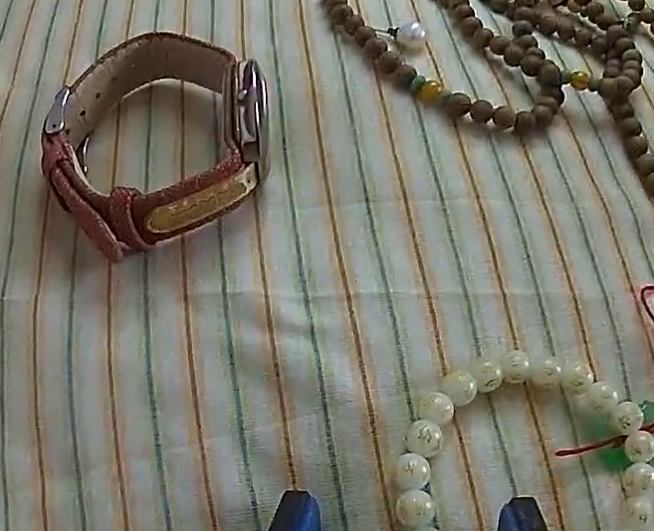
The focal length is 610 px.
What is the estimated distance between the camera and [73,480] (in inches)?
4.60

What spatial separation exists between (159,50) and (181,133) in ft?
0.081

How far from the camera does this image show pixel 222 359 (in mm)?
131

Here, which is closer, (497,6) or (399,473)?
(399,473)

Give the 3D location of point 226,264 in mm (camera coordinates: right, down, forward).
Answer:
(-23, -1, 142)

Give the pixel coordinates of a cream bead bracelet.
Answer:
(460, 415)

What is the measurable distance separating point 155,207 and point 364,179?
5.4cm

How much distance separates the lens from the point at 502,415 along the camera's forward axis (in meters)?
0.129

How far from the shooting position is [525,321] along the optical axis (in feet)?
0.460

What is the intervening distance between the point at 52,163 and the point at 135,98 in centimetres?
4.2

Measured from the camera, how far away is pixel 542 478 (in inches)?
4.82

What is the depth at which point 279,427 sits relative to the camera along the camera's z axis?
0.125 m

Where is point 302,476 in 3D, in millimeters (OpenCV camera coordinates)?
(-6, 43, 121)

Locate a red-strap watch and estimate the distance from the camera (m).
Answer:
(163, 148), 0.159 m

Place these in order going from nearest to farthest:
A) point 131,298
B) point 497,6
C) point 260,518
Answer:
point 260,518 → point 131,298 → point 497,6

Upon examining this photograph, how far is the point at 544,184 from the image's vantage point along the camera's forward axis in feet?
0.523

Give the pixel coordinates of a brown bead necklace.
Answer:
[559, 59]

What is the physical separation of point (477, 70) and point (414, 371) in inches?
3.93

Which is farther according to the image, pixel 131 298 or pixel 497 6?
pixel 497 6

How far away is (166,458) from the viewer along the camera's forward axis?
4.75 inches
